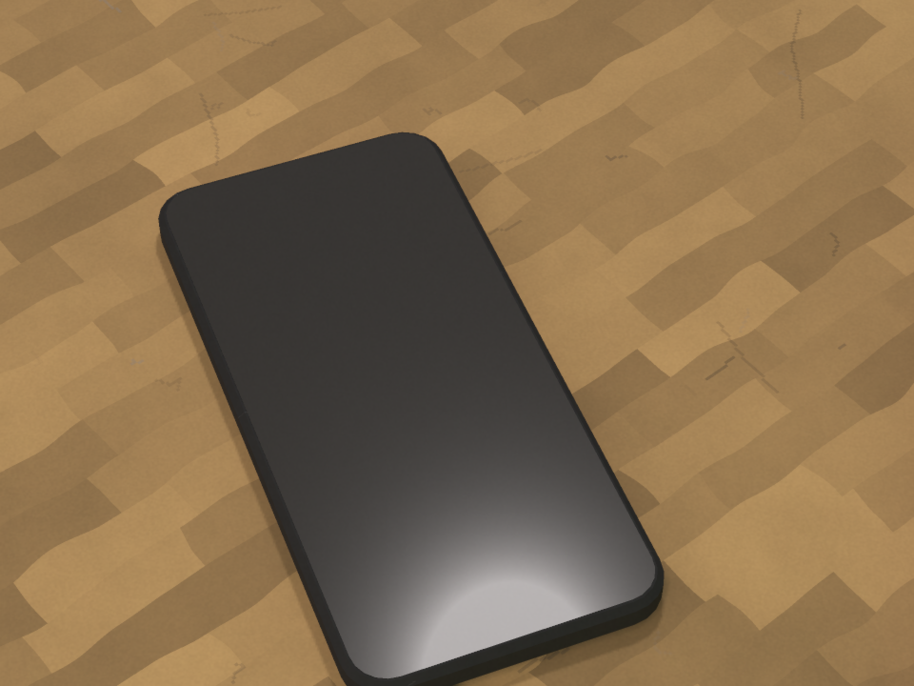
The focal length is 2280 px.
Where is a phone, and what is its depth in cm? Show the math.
Position in the image: (406, 416)
Endpoints: (256, 470), (548, 349)
Apparent span = √((548 − 256)² + (470 − 349)²) = 316 px
True span ≈ 7.1 cm
Distance from the camera = focal length × true span ÷ apparent span = 2280 × 7.1 ÷ 316 = 51.2 cm
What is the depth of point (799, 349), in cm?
52.2
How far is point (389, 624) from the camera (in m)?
0.464
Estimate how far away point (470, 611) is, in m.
0.466
